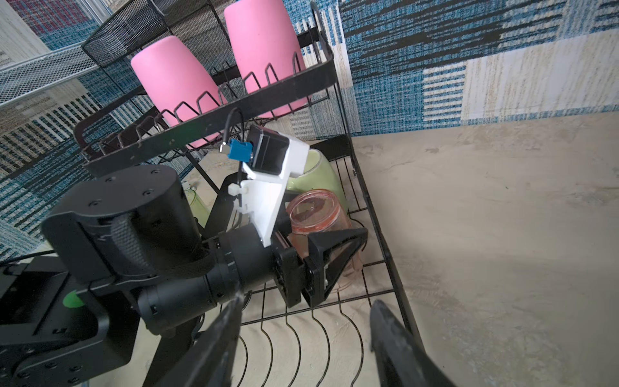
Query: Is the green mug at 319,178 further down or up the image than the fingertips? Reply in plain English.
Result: The green mug at 319,178 is further up in the image.
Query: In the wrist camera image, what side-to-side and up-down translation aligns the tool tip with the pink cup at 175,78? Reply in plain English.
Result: 147 mm to the left and 85 mm up, roughly.
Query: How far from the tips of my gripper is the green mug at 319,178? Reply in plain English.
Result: Close to 210 mm.
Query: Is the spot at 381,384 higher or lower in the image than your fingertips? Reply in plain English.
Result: The spot at 381,384 is lower in the image.
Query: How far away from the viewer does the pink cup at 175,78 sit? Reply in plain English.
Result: 240 mm from the camera.
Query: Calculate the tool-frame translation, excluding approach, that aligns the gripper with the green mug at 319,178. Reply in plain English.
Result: The alignment correction needed for the green mug at 319,178 in the end effector's frame is 16 mm to the right and 28 mm down.
